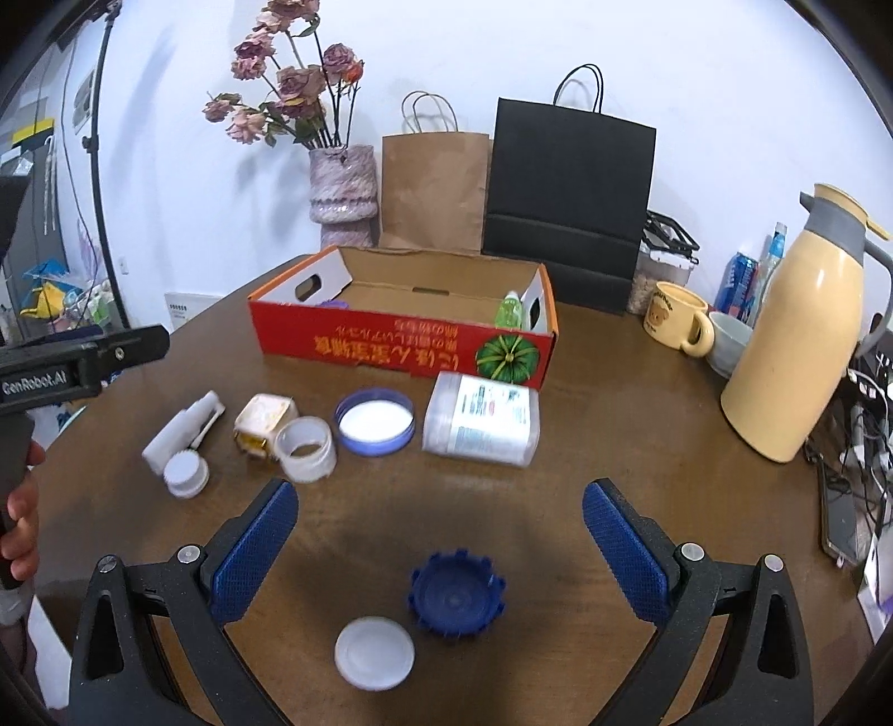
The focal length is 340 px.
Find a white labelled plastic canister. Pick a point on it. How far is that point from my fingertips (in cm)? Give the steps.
Where the fingertips would meet: pixel (444, 473), depth ≈ 12.9 cm
White labelled plastic canister: pixel (481, 419), depth ≈ 24.0 cm
Forward = object depth − fingertip depth = 24.0 − 12.9 = 11.1 cm
Right of the fingertips ≈ 2.8 cm
Down from the fingertips ≈ -0.8 cm
Straight-line distance = √(forward² + right² + down²) = √(11.1² + 2.8² + (-0.8)²) = 11.5 cm
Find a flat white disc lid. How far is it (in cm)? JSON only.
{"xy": [374, 652], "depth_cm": 13.3}
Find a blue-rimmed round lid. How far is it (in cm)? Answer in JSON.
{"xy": [375, 422], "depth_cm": 28.8}
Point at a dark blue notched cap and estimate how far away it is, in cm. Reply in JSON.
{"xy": [456, 598], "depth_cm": 16.9}
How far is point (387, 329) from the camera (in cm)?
31.7
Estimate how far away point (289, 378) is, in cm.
33.8
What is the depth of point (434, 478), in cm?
24.9
